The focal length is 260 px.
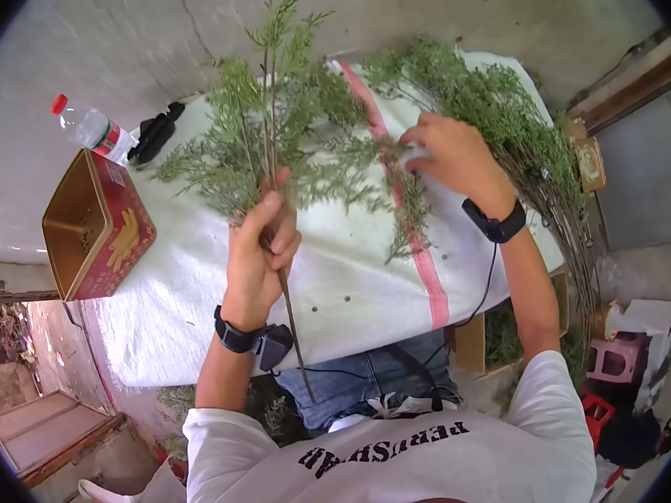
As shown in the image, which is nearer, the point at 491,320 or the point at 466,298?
the point at 466,298

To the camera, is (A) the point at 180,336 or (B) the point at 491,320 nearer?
(A) the point at 180,336

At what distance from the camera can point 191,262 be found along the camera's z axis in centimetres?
35.5

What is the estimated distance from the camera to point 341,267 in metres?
0.349

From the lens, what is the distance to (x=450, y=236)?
0.364m

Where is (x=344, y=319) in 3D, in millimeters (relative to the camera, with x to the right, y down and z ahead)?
(13, 97, 360)

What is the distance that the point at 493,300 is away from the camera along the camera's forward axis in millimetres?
375

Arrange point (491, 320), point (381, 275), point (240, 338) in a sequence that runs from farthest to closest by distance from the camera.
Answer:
point (491, 320) → point (381, 275) → point (240, 338)

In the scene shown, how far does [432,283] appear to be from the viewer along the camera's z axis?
0.359 m

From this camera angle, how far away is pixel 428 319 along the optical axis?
36.5 centimetres

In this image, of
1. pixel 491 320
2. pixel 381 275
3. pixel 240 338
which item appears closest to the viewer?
pixel 240 338

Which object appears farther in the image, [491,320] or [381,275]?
[491,320]

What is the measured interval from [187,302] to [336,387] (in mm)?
368

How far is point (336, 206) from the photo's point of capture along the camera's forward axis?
36.5 cm

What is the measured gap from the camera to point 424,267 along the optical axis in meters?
0.365

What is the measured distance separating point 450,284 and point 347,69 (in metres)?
0.393

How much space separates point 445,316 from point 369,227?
181mm

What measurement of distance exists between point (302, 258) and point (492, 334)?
0.806 m

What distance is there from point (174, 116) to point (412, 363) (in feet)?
2.292

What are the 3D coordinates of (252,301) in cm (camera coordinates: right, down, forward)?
(-8.9, 5.4, 26.3)

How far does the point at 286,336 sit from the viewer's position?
0.281 meters

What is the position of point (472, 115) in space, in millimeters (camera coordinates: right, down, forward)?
(227, -224, 339)

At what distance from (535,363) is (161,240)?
0.577 metres
